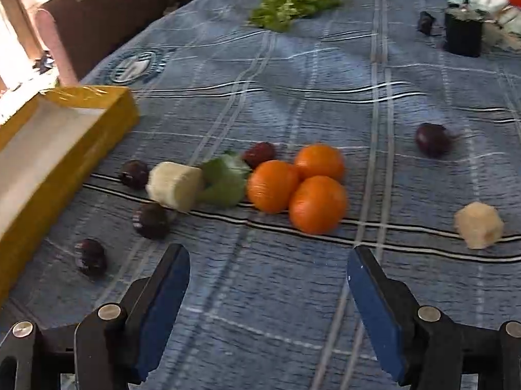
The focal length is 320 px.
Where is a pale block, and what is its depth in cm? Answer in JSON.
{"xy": [173, 187], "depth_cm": 21.7}
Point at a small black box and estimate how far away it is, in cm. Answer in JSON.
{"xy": [462, 31], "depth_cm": 30.8}
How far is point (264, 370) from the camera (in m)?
0.146
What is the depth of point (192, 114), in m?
0.338
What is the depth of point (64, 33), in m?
1.104
